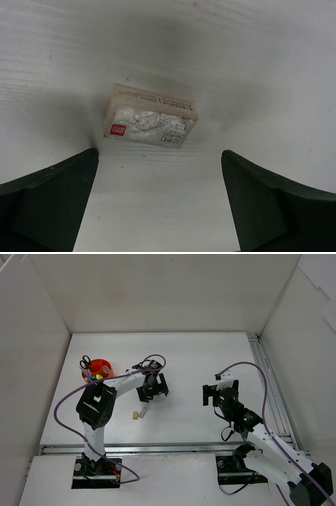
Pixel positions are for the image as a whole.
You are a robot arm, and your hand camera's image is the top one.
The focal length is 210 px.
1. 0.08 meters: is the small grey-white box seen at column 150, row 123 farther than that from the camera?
yes
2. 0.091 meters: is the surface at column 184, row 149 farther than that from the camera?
yes
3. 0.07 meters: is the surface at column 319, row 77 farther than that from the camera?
yes
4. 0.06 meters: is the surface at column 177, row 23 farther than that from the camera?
yes
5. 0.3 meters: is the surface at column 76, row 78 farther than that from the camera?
no
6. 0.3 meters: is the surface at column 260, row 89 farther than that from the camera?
no
